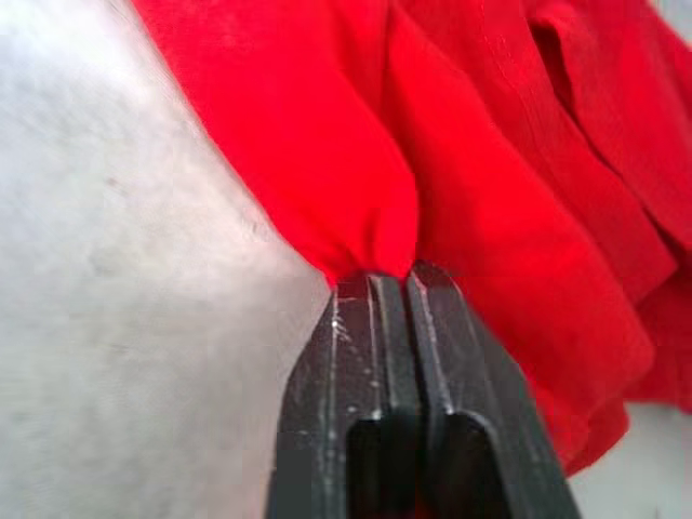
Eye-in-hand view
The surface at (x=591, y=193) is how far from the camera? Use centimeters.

approx. 12.4 centimeters

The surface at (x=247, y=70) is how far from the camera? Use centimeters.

approx. 9.2 centimeters

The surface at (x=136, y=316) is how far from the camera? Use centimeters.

approx. 8.3 centimeters

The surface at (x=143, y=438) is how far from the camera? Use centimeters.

approx. 7.5 centimeters

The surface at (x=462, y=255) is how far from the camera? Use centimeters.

approx. 10.0 centimeters

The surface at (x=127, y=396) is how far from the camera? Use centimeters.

approx. 7.7 centimeters

